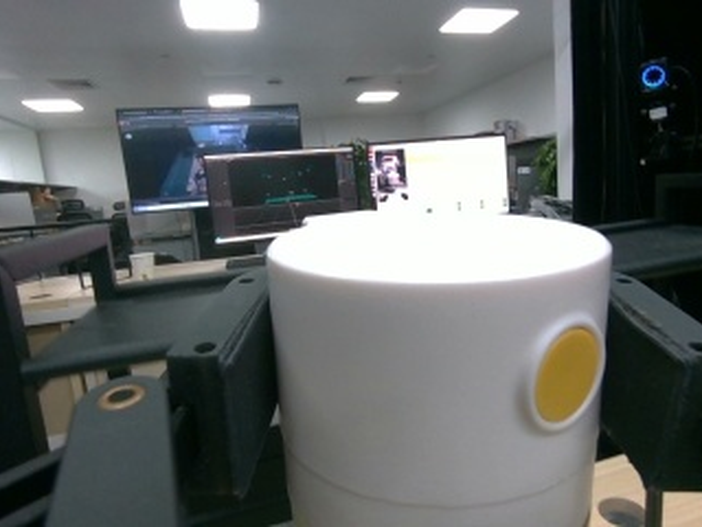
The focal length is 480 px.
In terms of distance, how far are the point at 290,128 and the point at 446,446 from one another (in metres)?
4.586

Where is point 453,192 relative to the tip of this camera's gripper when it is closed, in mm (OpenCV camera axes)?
(368, -277, 1664)

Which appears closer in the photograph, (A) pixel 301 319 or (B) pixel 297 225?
(A) pixel 301 319

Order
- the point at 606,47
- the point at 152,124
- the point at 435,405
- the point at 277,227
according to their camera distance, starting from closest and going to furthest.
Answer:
the point at 435,405, the point at 606,47, the point at 277,227, the point at 152,124

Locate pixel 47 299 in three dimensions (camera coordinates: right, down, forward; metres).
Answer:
(-0.816, 0.098, 1.355)

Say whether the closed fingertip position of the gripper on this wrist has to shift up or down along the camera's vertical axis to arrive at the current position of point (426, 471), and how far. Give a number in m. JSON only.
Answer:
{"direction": "down", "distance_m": 0.021}

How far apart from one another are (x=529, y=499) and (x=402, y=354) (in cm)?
3.0

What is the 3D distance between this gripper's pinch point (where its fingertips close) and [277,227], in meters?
1.666

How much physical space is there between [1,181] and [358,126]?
11.600 feet

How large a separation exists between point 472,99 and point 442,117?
455 mm

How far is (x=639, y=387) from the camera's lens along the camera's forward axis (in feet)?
0.239

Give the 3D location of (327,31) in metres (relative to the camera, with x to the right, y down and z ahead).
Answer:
(-0.189, -1.989, 4.115)

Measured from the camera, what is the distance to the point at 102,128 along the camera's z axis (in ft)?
16.996

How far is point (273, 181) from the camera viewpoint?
5.756 feet

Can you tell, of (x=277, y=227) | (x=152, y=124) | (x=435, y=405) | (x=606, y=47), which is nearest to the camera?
(x=435, y=405)

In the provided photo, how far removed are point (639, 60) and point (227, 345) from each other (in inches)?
55.01

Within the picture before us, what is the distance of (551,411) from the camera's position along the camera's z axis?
0.064 meters

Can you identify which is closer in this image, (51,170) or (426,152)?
(426,152)

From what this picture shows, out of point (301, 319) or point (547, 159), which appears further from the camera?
point (547, 159)

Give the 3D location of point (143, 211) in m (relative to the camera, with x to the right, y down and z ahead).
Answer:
(-1.698, -0.425, 4.086)

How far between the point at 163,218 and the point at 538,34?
3814 millimetres

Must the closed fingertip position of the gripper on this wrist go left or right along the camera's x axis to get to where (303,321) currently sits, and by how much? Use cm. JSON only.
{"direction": "left", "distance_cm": 2.6}

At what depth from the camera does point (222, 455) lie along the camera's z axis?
0.238 feet

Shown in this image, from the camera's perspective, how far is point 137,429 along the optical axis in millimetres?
63

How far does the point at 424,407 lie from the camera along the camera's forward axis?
0.062 meters

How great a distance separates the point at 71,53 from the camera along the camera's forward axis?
4129 millimetres

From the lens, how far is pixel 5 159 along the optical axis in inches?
185.72
